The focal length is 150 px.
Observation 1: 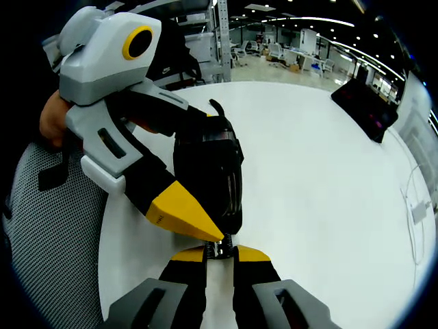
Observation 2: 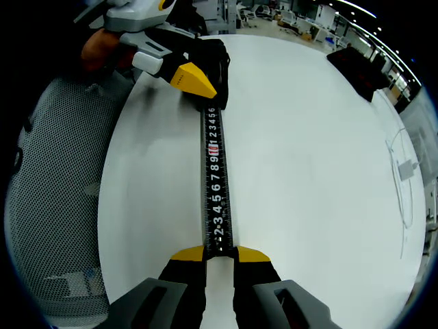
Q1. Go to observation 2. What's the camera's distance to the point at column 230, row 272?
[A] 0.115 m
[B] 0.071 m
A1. A

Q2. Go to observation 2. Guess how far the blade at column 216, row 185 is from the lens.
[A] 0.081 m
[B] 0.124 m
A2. B

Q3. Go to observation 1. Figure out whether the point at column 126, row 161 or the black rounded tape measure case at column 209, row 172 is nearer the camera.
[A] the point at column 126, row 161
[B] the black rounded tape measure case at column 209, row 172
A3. A

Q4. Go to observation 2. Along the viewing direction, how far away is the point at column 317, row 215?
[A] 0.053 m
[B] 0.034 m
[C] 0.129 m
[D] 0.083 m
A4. C

